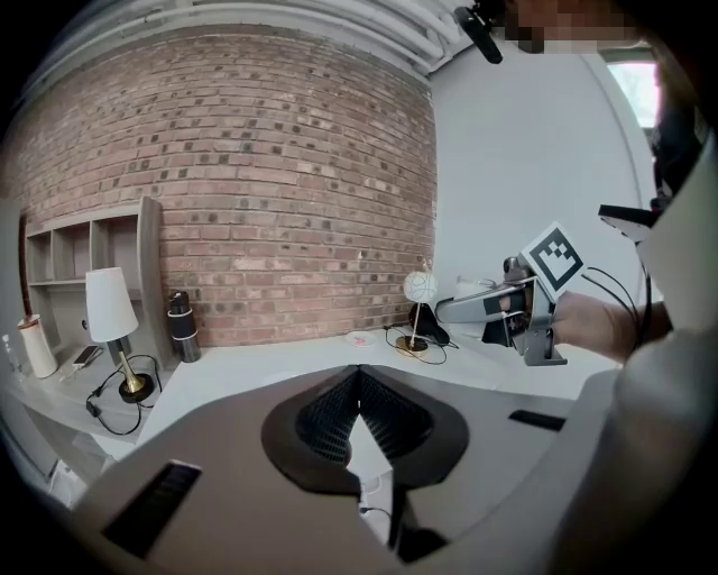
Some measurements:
> Is it the case that pixel (x=205, y=341) is closer to the camera than pixel (x=475, y=266)? Yes or no?
yes
> From the camera, how far is pixel (x=244, y=144)?
47.9 cm
> Can you tell how far pixel (x=353, y=165) is from the camera?
69.9 cm
